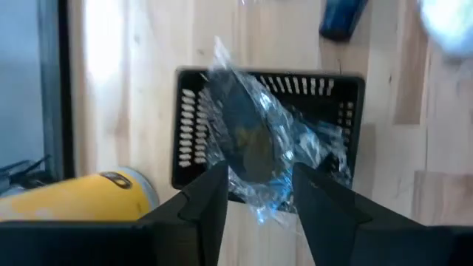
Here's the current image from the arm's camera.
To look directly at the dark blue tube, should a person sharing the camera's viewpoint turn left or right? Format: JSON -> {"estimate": "right"}
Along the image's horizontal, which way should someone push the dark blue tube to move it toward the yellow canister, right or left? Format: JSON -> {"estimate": "left"}
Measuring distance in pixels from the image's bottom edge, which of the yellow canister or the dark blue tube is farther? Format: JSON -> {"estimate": "the dark blue tube"}
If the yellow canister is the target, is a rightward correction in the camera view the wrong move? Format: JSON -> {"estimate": "yes"}
